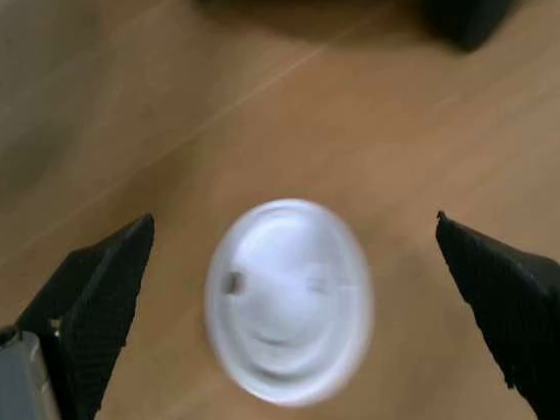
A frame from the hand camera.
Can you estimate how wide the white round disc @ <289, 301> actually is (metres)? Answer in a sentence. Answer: The true width of the white round disc @ <289, 301> is 0.104 metres.
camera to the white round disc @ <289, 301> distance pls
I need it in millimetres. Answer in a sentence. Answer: The estimated depth of the white round disc @ <289, 301> from the camera is 201 millimetres.
